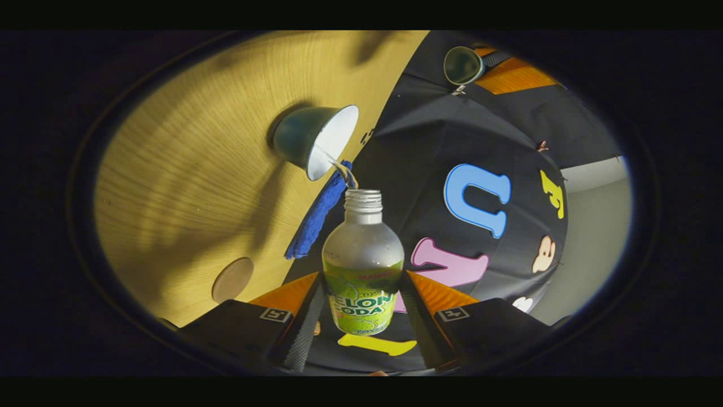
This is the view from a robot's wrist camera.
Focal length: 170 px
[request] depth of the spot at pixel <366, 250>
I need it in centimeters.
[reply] Looks like 11.2 centimeters.
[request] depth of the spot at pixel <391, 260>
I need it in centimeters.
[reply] Looks like 11.6 centimeters.
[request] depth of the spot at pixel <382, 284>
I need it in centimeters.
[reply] Looks like 11.5 centimeters.
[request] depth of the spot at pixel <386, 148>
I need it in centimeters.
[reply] Looks like 66.7 centimeters.
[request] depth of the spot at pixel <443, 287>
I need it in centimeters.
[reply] Looks like 10.5 centimeters.
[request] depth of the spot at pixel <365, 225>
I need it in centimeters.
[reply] Looks like 12.1 centimeters.
